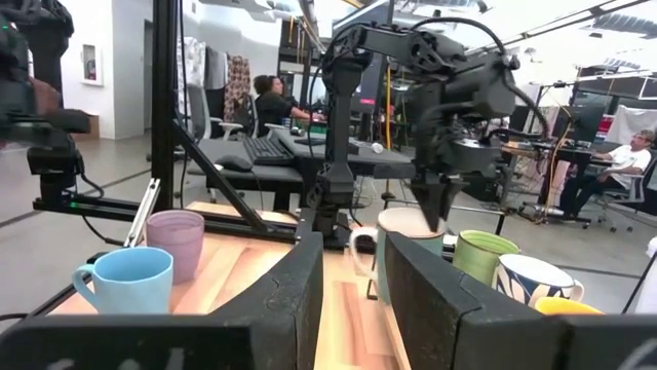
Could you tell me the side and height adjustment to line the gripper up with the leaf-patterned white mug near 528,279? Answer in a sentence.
The move is 22.6 centimetres right and 18.2 centimetres down.
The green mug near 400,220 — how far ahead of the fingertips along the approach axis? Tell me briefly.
36.7 centimetres ahead.
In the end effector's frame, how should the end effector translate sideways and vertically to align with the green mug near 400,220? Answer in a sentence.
In the gripper's own frame, pointing the fingers straight at the green mug near 400,220 calls for a shift of 10.3 centimetres right and 17.4 centimetres down.
